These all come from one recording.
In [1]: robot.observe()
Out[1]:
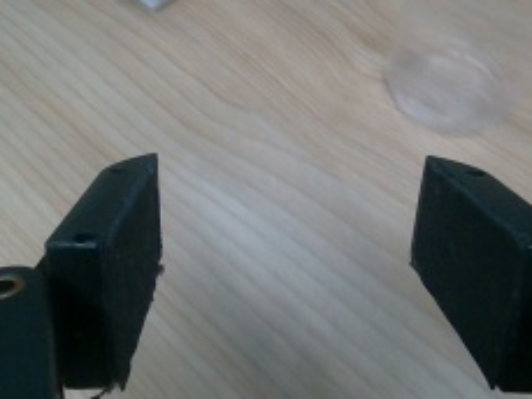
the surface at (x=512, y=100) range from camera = 17.9cm
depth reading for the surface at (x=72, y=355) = 7.3cm
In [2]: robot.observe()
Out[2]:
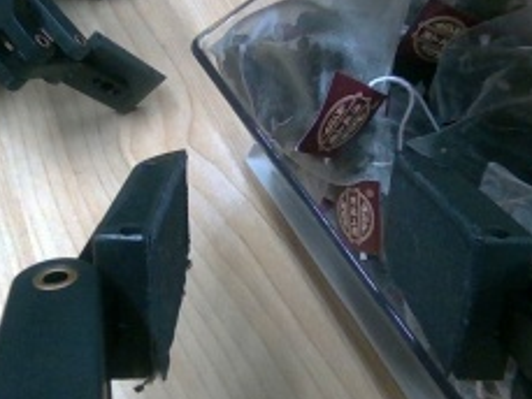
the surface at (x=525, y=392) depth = 7.0cm
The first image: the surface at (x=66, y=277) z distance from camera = 6.9cm
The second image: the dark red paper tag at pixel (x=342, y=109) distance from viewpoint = 13.5cm
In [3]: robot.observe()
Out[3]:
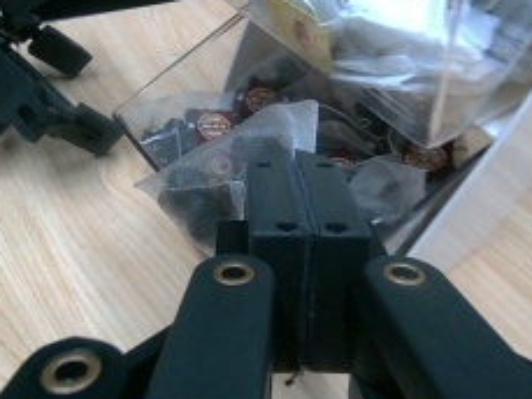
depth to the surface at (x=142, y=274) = 26.5cm
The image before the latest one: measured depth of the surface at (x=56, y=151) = 20.4cm
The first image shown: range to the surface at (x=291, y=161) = 18.0cm
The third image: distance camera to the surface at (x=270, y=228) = 8.3cm
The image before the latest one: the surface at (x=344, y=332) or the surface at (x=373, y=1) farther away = the surface at (x=344, y=332)
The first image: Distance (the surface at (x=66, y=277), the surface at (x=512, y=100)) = 16.4cm
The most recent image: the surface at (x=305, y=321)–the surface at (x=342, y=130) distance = 13.2cm
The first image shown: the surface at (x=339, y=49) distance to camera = 21.1cm
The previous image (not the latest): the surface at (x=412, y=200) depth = 9.2cm
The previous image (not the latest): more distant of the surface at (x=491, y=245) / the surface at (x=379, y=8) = the surface at (x=379, y=8)
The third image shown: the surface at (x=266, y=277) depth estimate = 7.3cm
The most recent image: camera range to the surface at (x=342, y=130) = 20.7cm
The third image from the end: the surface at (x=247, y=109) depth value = 19.0cm
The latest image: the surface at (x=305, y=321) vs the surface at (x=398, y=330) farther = the surface at (x=305, y=321)
